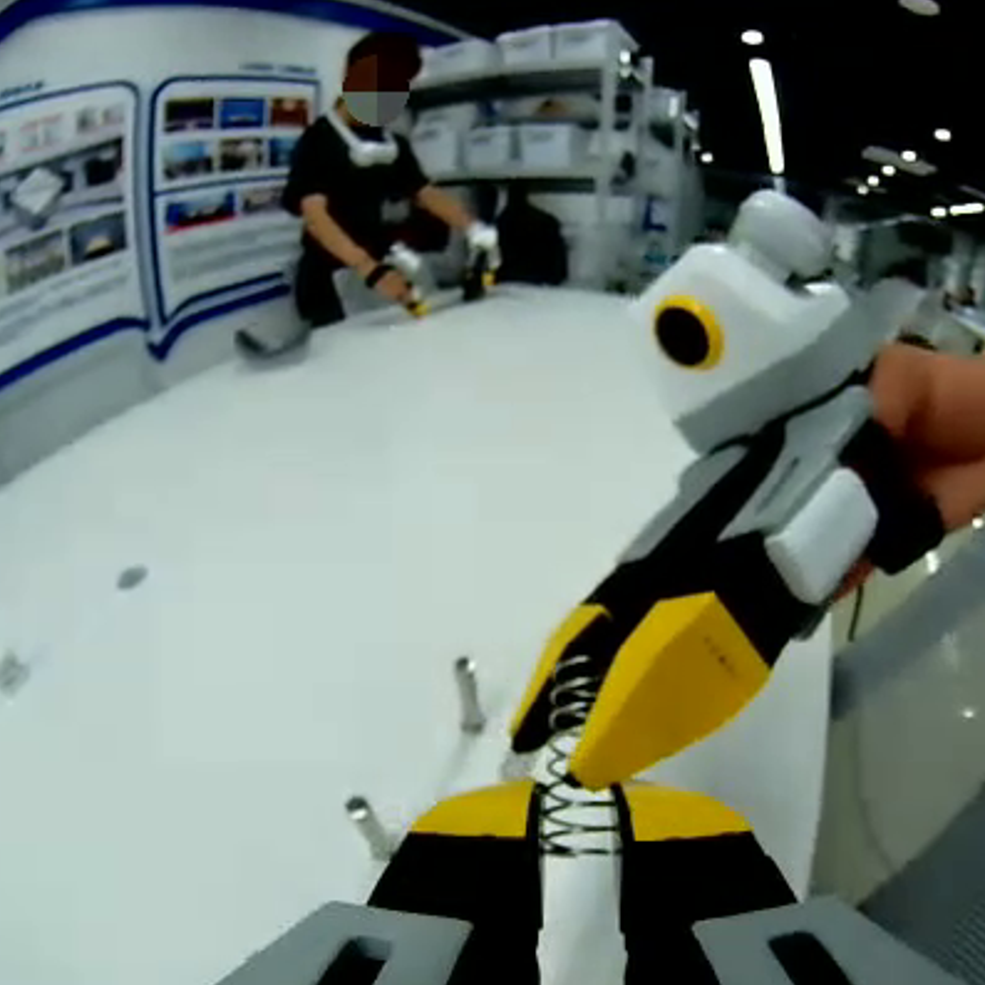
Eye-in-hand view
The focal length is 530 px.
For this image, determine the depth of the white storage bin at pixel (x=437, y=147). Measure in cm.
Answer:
209.8
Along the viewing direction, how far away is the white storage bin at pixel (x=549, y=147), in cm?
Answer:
198.4
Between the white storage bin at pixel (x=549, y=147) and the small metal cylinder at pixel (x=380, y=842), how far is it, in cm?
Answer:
264.9
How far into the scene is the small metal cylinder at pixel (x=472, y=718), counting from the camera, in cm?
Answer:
29.5
